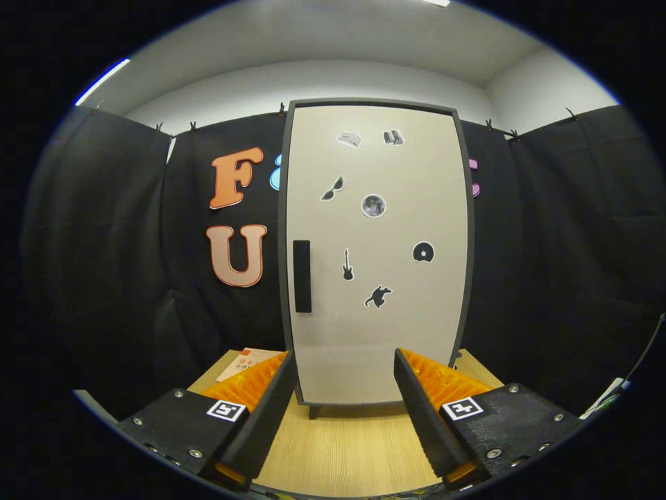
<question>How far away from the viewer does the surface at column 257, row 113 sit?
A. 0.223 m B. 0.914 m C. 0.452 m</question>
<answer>B</answer>
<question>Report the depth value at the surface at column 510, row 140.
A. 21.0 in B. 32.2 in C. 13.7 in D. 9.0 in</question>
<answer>B</answer>
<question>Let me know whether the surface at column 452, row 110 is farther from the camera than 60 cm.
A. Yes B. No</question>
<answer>B</answer>
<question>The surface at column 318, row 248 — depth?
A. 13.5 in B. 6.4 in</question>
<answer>A</answer>
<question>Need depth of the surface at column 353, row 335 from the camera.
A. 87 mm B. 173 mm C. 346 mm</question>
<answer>C</answer>
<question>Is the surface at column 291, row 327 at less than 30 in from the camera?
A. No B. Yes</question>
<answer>B</answer>
